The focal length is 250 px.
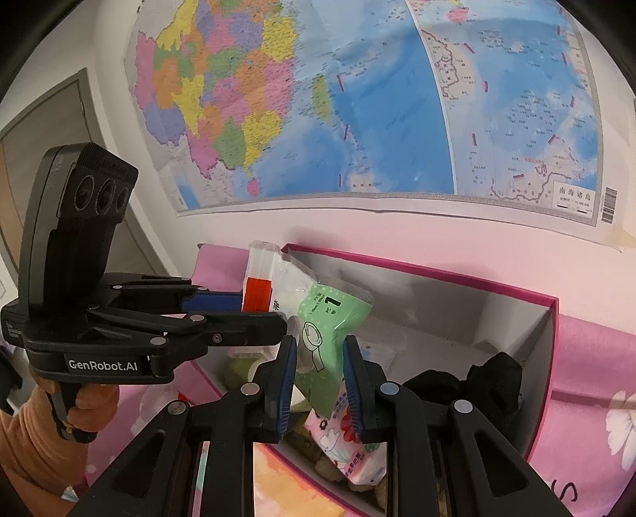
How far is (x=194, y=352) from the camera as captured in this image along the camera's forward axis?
3.71 inches

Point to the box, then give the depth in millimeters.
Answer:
(457, 302), 181 millimeters

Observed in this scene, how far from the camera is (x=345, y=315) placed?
10.9cm

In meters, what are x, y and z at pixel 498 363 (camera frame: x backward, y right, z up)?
(-0.127, 0.122, -0.058)

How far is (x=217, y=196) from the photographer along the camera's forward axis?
0.418 meters

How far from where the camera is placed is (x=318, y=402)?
118 millimetres

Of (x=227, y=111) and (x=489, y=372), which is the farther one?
(x=227, y=111)

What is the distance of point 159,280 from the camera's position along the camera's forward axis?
0.482 feet

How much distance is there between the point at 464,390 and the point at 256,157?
334mm

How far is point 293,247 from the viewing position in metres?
0.282

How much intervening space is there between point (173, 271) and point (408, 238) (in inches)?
57.25

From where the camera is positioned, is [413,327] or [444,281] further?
[413,327]

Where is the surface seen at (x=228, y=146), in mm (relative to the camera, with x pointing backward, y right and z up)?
(-303, -134, 195)

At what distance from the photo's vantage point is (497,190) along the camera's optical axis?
0.142 meters

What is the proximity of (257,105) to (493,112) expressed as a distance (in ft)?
0.787

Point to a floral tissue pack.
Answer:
(350, 446)

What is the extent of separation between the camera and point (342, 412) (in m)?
0.141

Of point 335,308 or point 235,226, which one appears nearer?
point 335,308

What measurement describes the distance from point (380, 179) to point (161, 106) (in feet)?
1.671
